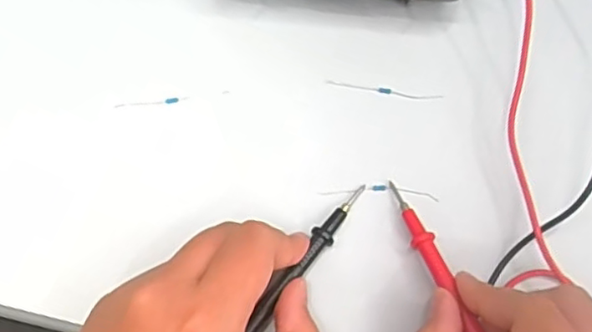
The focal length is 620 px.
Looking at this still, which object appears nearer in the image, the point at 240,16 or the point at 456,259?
the point at 456,259

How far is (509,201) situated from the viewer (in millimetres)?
291

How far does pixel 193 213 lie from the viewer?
29.5 cm

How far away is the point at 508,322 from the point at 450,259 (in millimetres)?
54

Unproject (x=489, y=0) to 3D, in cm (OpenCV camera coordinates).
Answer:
(9.9, -8.5, 31.9)

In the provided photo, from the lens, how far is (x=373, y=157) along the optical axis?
0.300 metres

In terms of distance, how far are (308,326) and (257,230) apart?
0.048 metres

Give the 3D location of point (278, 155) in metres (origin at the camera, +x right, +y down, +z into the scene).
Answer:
(-0.008, -0.005, 0.301)

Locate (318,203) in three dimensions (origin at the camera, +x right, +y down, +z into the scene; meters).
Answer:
(0.011, 0.018, 0.294)

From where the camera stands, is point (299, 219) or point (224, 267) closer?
point (224, 267)

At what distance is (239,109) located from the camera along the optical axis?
30.6cm

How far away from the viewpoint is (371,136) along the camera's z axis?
0.303m

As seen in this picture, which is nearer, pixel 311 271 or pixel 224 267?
pixel 224 267

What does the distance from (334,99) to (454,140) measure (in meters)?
0.062

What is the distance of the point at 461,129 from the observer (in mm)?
302

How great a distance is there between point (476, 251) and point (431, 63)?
96 mm

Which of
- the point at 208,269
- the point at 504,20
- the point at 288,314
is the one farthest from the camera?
the point at 504,20

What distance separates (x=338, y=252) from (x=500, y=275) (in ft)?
0.242

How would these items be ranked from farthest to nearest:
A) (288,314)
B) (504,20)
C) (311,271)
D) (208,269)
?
(504,20), (311,271), (288,314), (208,269)

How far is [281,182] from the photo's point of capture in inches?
11.71

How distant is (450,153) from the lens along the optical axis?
29.8cm

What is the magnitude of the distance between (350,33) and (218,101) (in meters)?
0.076

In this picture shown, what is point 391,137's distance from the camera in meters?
0.302
